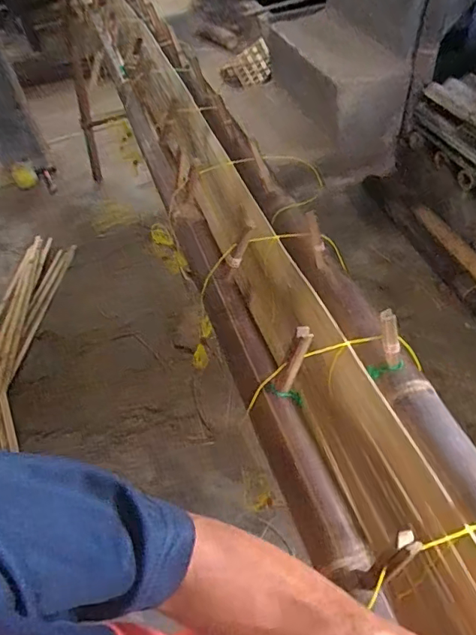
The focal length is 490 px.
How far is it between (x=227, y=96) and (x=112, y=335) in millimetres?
1664

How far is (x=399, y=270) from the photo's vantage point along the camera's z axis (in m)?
1.805

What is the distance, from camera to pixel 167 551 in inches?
11.52

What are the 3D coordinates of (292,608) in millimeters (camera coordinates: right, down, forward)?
(31, 166, 279)

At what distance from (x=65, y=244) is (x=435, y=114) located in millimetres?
1470

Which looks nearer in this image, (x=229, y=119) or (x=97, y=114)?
(x=229, y=119)

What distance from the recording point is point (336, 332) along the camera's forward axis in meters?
0.502

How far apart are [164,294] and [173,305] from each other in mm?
78

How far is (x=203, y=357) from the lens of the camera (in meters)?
0.678

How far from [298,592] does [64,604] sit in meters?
0.130

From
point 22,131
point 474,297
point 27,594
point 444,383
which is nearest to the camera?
point 27,594

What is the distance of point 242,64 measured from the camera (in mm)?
2576

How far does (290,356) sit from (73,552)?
26.3 centimetres

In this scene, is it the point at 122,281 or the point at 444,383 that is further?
the point at 122,281

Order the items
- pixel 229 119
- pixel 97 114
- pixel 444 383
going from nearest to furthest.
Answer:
pixel 229 119 → pixel 444 383 → pixel 97 114

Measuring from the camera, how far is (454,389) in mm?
1508

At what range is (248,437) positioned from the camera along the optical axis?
1409 millimetres

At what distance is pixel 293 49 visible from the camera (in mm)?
2202

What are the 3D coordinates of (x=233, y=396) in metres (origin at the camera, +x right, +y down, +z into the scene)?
(-0.013, 0.243, 1.497)

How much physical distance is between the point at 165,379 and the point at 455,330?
0.976 m

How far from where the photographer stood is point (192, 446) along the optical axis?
1414 mm

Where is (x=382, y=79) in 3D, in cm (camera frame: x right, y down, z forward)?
(62.5, -102.8, 211.2)
